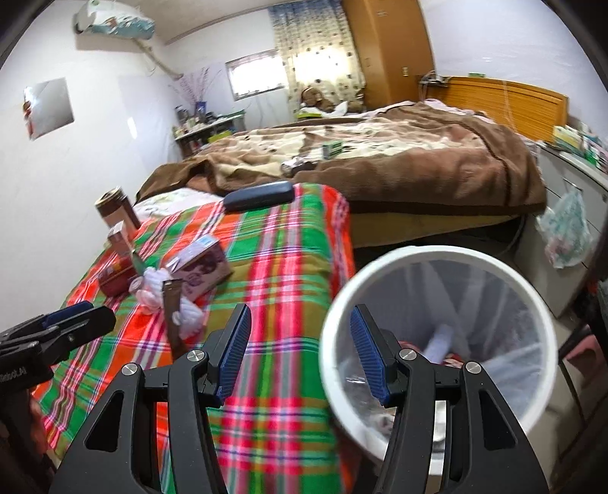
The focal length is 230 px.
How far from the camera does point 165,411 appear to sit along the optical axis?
152 mm

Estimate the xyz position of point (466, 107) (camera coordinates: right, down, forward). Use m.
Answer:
(1.210, -1.037, 1.105)

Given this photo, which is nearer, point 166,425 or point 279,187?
point 166,425

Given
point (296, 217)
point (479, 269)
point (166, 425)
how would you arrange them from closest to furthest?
point (166, 425)
point (479, 269)
point (296, 217)

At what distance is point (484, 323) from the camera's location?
224 mm

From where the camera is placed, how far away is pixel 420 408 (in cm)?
5.0

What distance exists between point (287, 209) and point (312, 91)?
2.452 metres

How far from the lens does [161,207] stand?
2.470 ft

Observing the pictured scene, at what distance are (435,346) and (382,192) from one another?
46.8 cm

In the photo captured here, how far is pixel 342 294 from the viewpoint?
0.227m

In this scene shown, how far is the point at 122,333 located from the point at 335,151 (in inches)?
34.29

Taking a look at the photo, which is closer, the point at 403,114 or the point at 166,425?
the point at 166,425

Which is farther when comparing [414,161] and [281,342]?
[414,161]

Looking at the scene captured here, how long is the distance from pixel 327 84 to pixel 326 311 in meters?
2.763

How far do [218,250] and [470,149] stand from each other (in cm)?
89.2

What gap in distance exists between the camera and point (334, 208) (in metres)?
0.515

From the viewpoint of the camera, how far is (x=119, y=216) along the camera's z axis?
0.446 meters

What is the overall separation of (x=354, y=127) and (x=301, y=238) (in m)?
1.309

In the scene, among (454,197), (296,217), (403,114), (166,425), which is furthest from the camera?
(403,114)

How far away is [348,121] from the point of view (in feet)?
5.133

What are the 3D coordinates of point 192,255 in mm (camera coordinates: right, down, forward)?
(-121, 4, 251)

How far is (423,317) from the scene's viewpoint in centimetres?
27.5

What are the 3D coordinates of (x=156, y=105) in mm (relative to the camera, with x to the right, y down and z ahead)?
(-1454, -1517, 1730)
